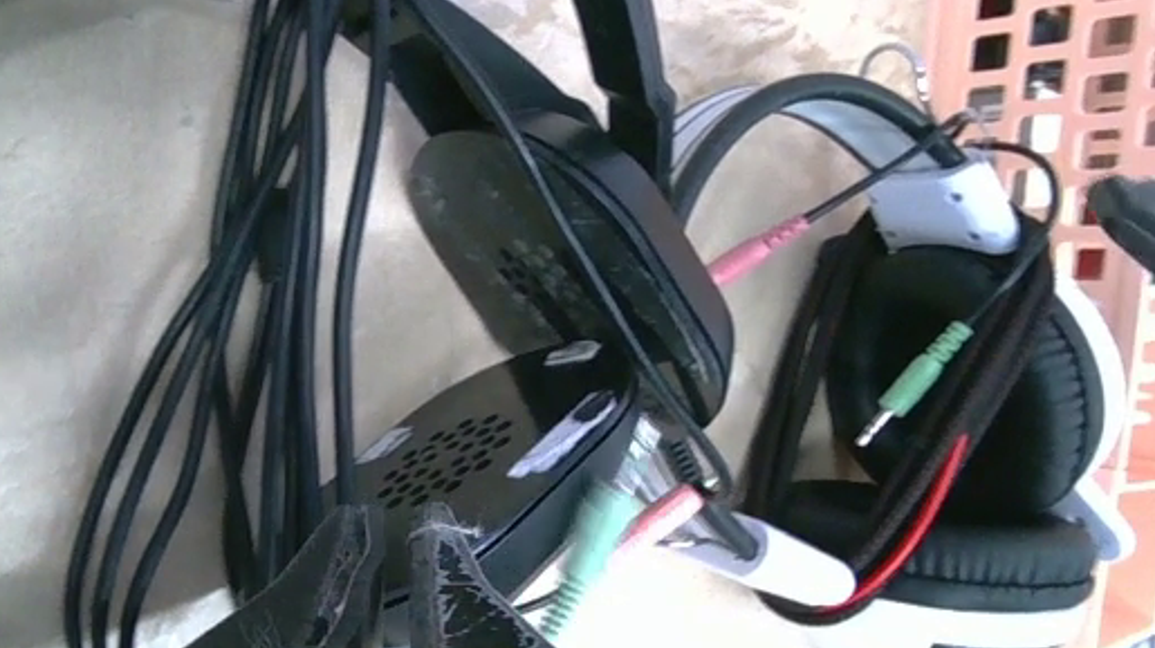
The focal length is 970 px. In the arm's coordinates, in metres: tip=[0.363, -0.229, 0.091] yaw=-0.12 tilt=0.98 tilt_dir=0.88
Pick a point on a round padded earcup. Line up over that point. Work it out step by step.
Round padded earcup: at (925, 285)
Going straight down, the gripper lands at: (187, 463)
Error right in the image ≈ 0.238 m
Error up in the image ≈ 0.043 m
Image right, in the arm's axes = (cos(yaw), sin(yaw)) = (cos(-0.12), sin(-0.12)) = (0.993, -0.120)
Image up, in the arm's axes = (-sin(yaw), cos(yaw)) = (0.120, 0.993)
Move = error right · image right + error up · image up = 0.238 · (0.993, -0.120) + 0.043 · (0.120, 0.993) = (0.241, 0.014) m
New position = tip + move = (0.363, -0.229) + (0.241, 0.014) = (0.604, -0.215) m
Distance to move = √(0.241² + 0.014²) = 0.241 m
Already lined up (within 0.02 m)? 0.241 ≥ 0.02, so no
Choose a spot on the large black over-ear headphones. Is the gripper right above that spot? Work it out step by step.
Large black over-ear headphones: at (521, 164)
Going straight down, the gripper lands at: (187, 463)
Error right in the image ≈ 0.045 m
Error up in the image ≈ 0.062 m
Image right, in the arm's axes = (cos(yaw), sin(yaw)) = (cos(-0.12), sin(-0.12)) = (0.993, -0.120)
Image up, in the arm's axes = (-sin(yaw), cos(yaw)) = (0.120, 0.993)
Move = error right · image right + error up · image up = 0.045 · (0.993, -0.120) + 0.062 · (0.120, 0.993) = (0.052, 0.056) m
New position = tip + move = (0.363, -0.229) + (0.052, 0.056) = (0.415, -0.173) m
Distance to move = √(0.052² + 0.056²) = 0.076 m
Lined up (within 0.02 m)? 0.076 ≥ 0.02, so no
